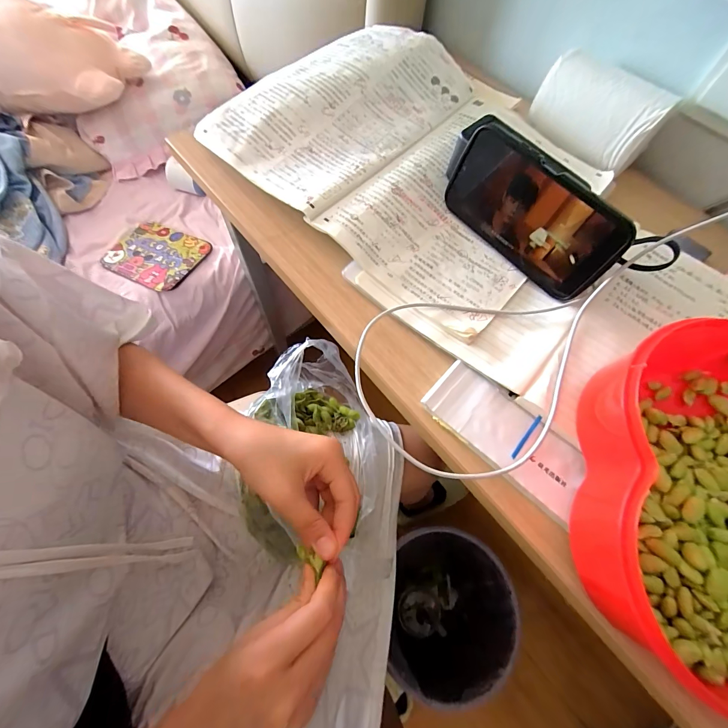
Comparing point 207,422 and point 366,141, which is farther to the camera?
point 366,141

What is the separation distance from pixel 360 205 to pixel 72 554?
0.379m

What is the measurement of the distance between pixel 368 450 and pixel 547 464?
252 millimetres

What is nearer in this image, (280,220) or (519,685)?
(280,220)

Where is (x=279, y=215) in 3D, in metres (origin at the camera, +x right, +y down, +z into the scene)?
(-0.088, -0.155, 0.358)

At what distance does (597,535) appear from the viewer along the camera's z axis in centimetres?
24.1

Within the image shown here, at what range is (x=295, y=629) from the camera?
0.209m

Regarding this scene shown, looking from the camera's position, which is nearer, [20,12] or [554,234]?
[554,234]

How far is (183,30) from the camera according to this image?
0.782 meters

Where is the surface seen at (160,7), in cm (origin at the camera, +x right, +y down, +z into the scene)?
(-46.8, -81.9, 79.0)

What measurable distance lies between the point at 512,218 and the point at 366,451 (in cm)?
33.0

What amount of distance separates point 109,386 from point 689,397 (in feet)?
1.591

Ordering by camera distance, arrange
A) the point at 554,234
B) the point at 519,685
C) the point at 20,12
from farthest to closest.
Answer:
the point at 519,685 > the point at 20,12 > the point at 554,234

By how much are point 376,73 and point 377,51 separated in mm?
36

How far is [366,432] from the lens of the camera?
1.575 ft

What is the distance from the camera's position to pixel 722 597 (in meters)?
0.199

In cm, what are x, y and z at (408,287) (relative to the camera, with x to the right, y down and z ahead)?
(4.2, -7.3, 33.0)

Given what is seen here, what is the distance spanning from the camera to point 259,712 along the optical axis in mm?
187

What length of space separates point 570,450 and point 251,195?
39.7cm

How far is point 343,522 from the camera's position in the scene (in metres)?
0.259

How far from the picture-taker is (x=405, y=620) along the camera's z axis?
29.20 inches

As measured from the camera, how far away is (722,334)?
23.6 centimetres

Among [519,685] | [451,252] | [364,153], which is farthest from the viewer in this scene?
[519,685]
